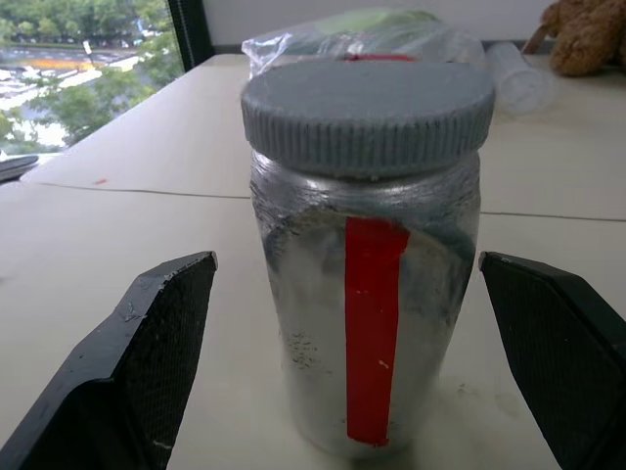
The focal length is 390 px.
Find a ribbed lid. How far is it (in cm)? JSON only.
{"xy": [357, 119], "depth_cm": 5.5}
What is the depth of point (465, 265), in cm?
7.2
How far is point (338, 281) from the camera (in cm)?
7.2
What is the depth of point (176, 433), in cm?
7.5
